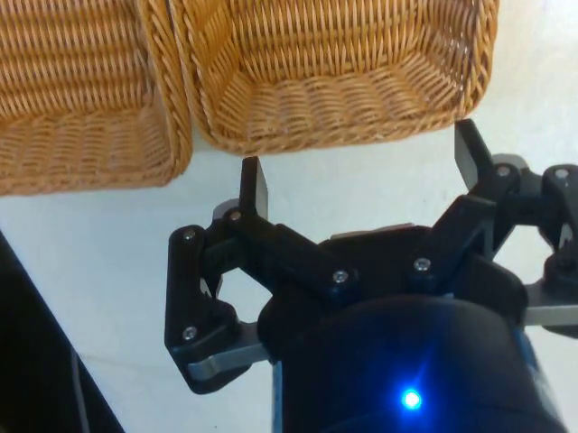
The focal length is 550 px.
Depth-wise, of the spot at pixel (22, 186) and the spot at pixel (140, 244), the nearer is the spot at pixel (22, 186).
Between the spot at pixel (394, 382) and the spot at pixel (302, 156), the greater distance from the camera belongs to the spot at pixel (302, 156).
The distance between the lens and the spot at pixel (542, 250) is 53 centimetres.
